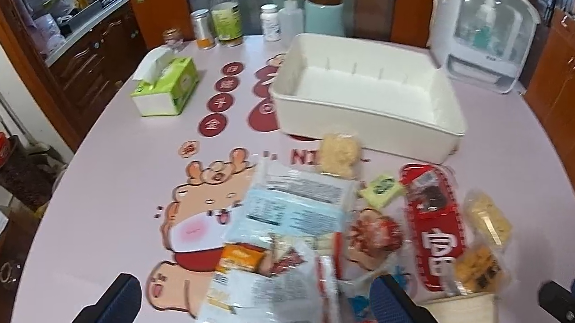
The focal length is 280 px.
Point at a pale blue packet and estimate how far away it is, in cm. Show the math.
Location: (267, 213)
Edges: (237, 213), (341, 231)
Size in the image = sqrt((341 - 237)^2 + (231 - 213)^2) = 106 px
Physical size ≈ 13.6 cm
Distance = focal length * physical size / size in the image = 280 * 13.6 / 106 = 35.9 cm
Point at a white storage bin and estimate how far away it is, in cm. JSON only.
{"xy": [380, 93], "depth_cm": 50.4}
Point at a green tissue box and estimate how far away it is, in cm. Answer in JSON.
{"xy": [164, 97], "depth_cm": 49.7}
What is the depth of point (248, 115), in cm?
50.5
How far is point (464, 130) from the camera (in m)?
0.320
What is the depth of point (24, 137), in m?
1.126
